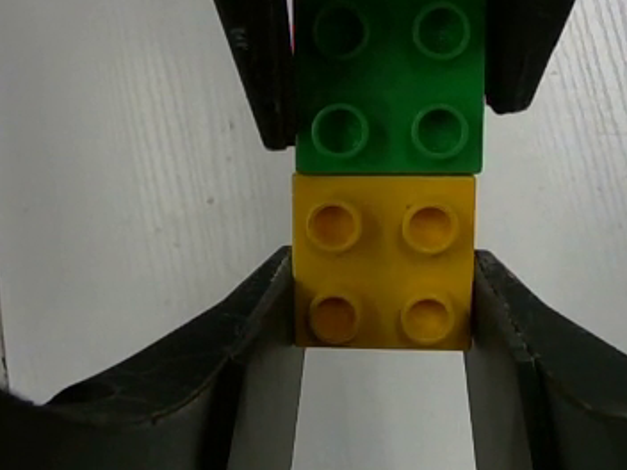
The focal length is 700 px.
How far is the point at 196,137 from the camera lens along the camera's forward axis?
1.065ft

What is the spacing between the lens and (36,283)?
0.337 metres

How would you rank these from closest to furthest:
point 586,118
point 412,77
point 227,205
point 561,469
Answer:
point 561,469 < point 412,77 < point 586,118 < point 227,205

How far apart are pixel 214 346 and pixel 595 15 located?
262mm

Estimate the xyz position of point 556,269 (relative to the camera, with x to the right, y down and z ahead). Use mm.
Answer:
(102, 15, 290)

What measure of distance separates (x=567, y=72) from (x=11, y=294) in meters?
0.271

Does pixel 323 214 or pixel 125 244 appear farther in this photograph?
pixel 125 244

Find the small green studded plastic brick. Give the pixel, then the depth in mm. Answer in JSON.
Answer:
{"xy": [389, 77], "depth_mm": 114}

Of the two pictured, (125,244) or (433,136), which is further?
(125,244)

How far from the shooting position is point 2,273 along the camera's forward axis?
1.118ft

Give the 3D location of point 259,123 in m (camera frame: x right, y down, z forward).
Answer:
(-0.009, -0.018, 0.114)

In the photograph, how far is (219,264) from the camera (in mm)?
320

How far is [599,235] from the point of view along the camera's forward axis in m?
0.286

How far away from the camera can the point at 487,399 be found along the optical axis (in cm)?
11.1

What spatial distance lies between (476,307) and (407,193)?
0.023 m

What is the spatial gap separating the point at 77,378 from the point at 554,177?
8.98 inches

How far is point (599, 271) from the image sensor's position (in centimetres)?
28.6

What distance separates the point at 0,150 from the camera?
0.344 meters
